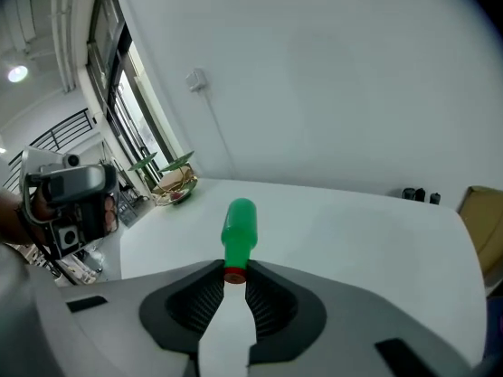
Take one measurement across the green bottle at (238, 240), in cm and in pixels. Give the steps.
Actual size ≈ 3.2 cm
Opposite edges: (221, 240), (257, 240)
Size in pixels = 257 - 221 = 36 px
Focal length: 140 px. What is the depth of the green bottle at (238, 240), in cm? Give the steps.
Depth = focal length × actual size / size in pixels = 140 × 3.2 / 36 = 12.4 cm
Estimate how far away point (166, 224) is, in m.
0.533
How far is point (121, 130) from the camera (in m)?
2.290
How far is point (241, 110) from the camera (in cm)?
50.3
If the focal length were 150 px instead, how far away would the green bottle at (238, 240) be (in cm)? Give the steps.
Depth = focal length × actual size / size in pixels = 150 × 3.2 / 36 = 13.3 cm
